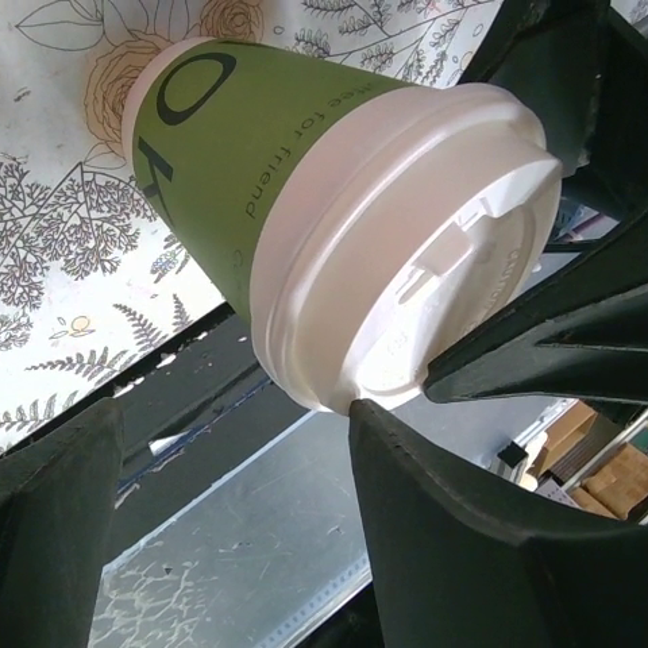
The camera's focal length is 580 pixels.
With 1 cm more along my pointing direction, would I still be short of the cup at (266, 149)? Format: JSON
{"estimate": true}

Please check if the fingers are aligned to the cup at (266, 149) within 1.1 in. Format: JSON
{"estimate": false}

